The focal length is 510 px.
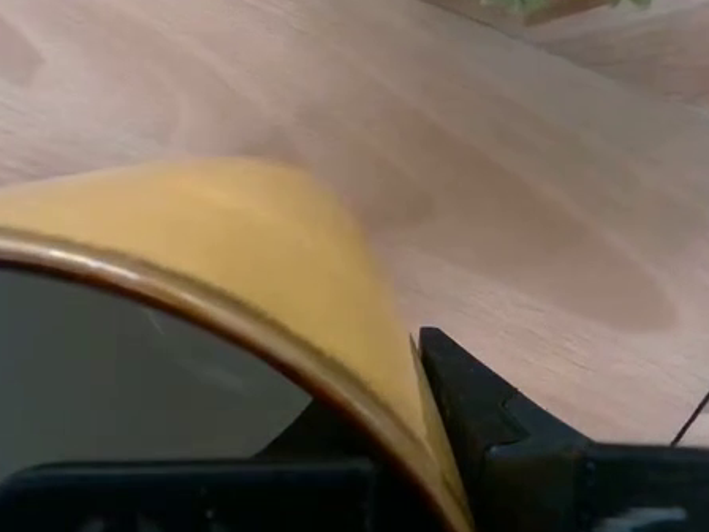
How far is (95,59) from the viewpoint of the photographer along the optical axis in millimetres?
172

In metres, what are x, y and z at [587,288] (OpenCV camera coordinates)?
(0.078, 0.008, 0.172)

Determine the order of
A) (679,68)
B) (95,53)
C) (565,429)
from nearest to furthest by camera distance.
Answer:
(565,429) < (679,68) < (95,53)

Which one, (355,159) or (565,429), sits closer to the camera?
(565,429)

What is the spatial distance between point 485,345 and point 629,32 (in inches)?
4.26

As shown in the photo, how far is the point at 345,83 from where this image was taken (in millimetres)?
163

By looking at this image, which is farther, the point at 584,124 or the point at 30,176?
the point at 30,176

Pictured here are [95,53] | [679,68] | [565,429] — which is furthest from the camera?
[95,53]

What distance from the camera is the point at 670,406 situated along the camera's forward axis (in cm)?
18.0

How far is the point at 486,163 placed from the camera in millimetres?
164

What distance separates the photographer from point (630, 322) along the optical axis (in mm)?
173

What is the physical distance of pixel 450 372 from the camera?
8.2 centimetres

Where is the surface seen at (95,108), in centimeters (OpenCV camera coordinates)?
(-9.0, -5.5, 17.7)

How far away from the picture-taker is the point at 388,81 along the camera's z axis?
0.16 metres

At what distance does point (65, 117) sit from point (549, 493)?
194 millimetres

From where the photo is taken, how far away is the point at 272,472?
1.37 inches

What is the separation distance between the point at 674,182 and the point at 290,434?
0.15m

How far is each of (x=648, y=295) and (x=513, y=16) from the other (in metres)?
0.10

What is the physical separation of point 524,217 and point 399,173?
4.3 centimetres

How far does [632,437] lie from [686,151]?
0.335 ft

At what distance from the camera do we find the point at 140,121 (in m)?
0.18

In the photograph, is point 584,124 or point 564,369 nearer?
point 584,124

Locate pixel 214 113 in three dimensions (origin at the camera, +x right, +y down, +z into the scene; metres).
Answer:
(-0.047, -0.051, 0.172)
